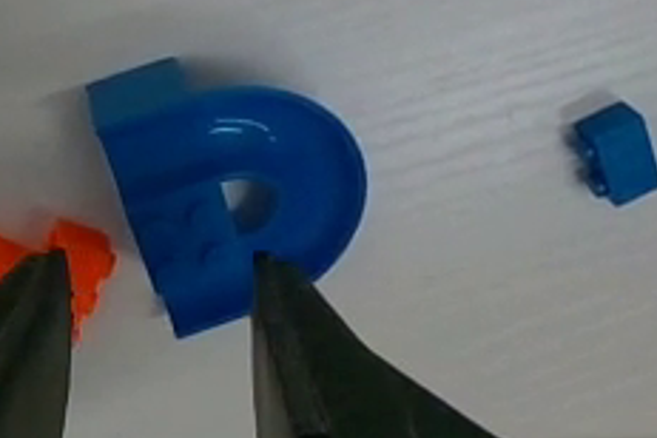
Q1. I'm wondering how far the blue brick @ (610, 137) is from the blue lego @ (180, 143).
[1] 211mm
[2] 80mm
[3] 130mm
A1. [2]

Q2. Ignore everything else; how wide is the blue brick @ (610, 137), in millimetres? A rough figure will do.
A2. 12mm

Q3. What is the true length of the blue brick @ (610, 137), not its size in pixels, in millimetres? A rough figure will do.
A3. 17mm

